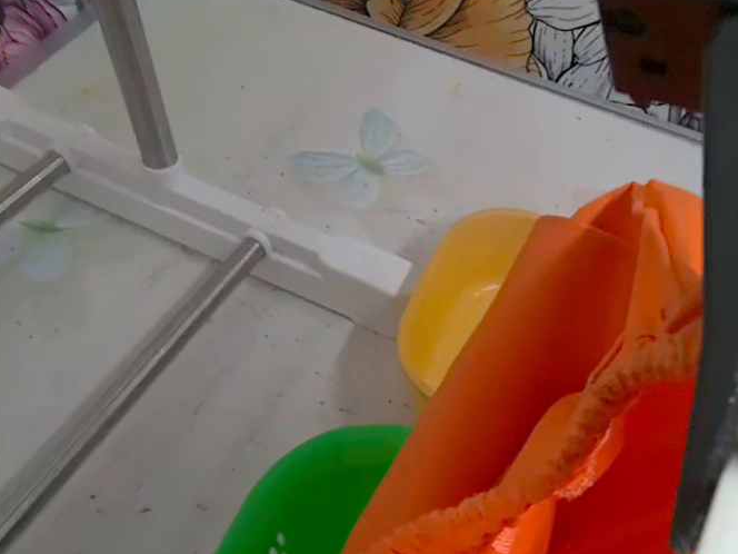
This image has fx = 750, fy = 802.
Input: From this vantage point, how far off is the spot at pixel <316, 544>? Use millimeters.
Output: 380 millimeters
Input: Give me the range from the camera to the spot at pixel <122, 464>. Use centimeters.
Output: 48.3 centimeters
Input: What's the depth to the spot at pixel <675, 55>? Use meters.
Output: 0.131 meters
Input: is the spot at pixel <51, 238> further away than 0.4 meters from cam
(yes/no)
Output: yes
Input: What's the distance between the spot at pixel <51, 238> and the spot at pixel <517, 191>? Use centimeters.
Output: 34.7 centimeters
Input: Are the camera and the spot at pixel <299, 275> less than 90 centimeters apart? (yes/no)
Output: yes
